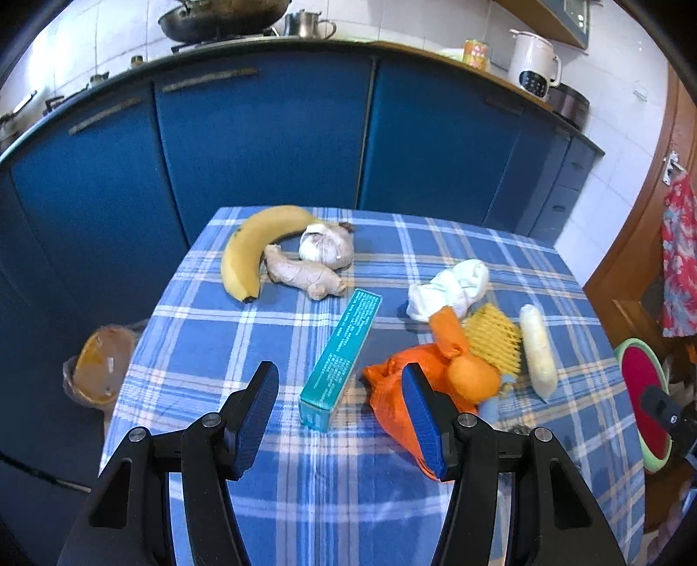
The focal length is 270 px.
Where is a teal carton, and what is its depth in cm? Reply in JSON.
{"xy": [342, 354], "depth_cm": 15.1}
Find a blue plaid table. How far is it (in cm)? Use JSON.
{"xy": [304, 478], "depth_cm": 14.1}
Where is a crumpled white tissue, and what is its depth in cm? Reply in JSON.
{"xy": [449, 287], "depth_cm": 21.2}
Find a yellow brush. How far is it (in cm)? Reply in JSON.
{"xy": [494, 339], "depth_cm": 20.2}
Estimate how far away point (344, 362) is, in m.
0.148
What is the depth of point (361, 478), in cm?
14.4
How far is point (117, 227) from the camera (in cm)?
37.7
